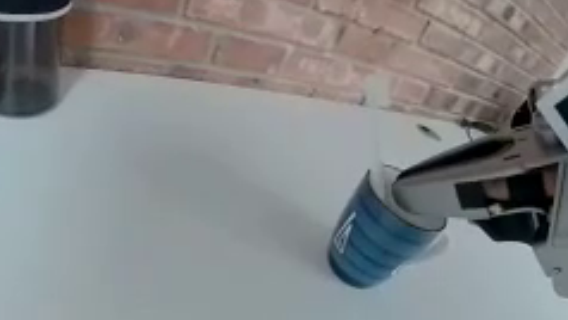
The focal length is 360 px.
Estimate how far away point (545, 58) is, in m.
0.896
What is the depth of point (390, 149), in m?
0.593
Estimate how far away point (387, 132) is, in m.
0.643
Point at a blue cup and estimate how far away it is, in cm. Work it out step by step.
Location: (378, 242)
Edges: (339, 216), (406, 262)
Apparent size = sqrt((406 - 339)**2 + (262 - 216)**2) = 81 px
Real size ~ 6.5 cm
Distance = focal length * real size / apparent size = 360 * 6.5 / 81 = 28.9 cm
